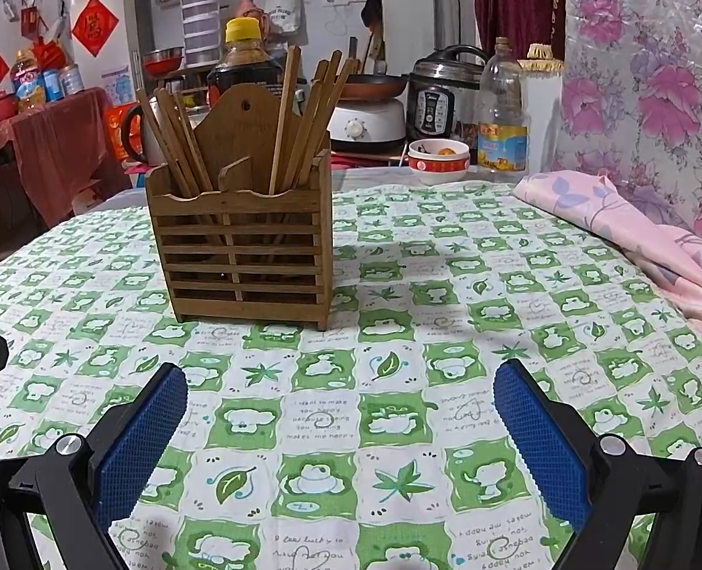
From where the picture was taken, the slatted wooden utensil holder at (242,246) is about 28.5 cm away.
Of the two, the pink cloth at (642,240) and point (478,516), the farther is the pink cloth at (642,240).
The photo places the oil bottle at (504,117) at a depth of 65.0 cm.
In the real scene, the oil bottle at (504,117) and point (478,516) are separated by 70.2 cm, point to point.
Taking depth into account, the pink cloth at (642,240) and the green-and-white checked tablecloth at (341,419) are 40.2 cm apart.
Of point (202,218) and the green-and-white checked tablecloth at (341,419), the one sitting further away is point (202,218).
